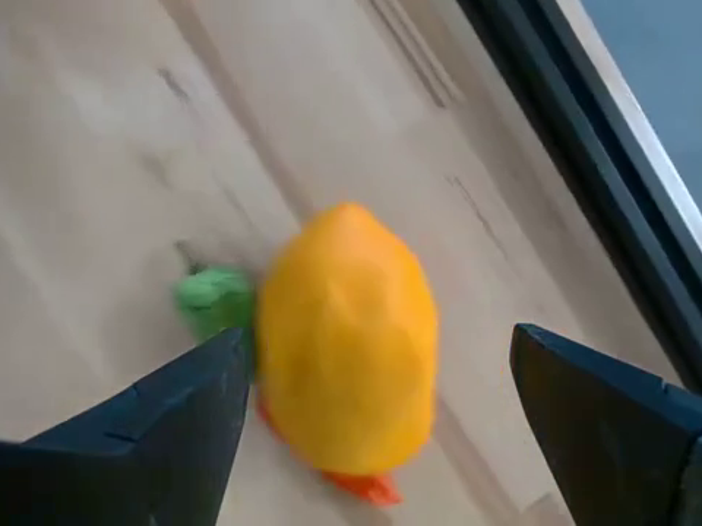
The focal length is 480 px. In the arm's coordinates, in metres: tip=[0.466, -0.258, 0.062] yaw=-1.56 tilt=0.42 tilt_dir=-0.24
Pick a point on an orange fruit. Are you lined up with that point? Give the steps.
Orange fruit: pixel (347, 339)
Going straight down, the gripper lands at: (381, 340)
Error right in the image: about -0.008 m
Error up in the image: about 0.000 m
Image right, in the arm's axes = (cos(yaw), sin(yaw)) = (cos(-1.56), sin(-1.56)) = (0.011, -1.000)
Image up, in the arm's axes = (-sin(yaw), cos(yaw)) = (1.000, 0.011)
Move = error right * image right + error up * image up = -0.008 * (0.011, -1.000) + 0.000 * (1.000, 0.011) = (0.000, 0.008) m
Target = tip + move = (0.466, -0.258) + (0.000, 0.008) = (0.466, -0.250) m
Distance to move = sqrt(0.000^2 + 0.008^2) = 0.008 m
Lined up (within 0.02 m)? 0.008 < 0.02, so yes
